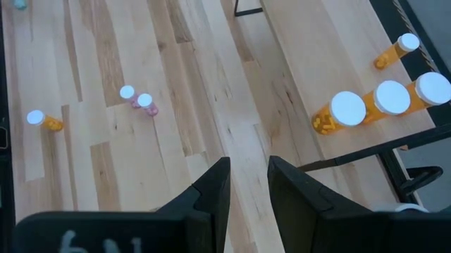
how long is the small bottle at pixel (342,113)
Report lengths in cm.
approx. 7.5 cm
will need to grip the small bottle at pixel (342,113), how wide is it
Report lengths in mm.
approx. 39 mm
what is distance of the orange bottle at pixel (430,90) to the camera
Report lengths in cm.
approx. 29.8 cm
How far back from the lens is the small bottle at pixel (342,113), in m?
approx. 0.280 m
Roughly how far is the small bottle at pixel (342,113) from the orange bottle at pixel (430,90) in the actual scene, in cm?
approx. 13.2 cm
